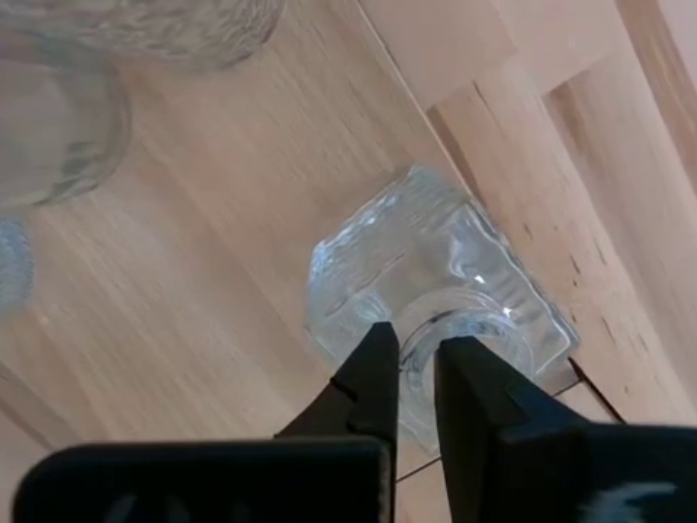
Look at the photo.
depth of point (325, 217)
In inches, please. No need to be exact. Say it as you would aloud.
seven inches
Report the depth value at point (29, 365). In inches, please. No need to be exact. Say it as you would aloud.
eight inches
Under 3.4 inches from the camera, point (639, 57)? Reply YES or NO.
NO
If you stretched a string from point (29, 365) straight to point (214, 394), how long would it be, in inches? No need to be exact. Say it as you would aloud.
three inches
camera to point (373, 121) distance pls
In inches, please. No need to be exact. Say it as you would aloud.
seven inches
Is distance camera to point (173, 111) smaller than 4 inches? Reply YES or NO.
NO
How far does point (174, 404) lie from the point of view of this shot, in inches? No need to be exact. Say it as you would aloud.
eight inches
